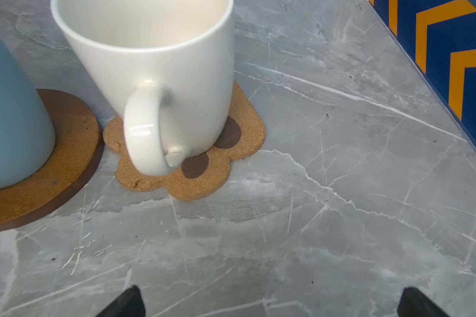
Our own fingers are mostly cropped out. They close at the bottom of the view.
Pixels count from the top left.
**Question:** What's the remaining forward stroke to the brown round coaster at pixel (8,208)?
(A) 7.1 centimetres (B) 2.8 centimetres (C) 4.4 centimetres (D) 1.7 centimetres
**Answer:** A

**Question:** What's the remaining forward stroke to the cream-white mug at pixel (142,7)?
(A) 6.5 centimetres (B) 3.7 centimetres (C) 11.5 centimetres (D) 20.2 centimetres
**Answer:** C

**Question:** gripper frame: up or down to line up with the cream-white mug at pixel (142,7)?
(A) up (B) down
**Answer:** A

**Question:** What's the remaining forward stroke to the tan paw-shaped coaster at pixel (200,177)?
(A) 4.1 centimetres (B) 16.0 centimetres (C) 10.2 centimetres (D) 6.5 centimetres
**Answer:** C

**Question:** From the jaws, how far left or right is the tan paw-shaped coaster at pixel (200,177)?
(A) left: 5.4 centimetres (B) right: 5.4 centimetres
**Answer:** A

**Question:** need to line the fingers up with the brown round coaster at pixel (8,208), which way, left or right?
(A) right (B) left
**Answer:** B

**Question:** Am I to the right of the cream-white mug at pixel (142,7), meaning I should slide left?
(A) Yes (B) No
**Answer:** A

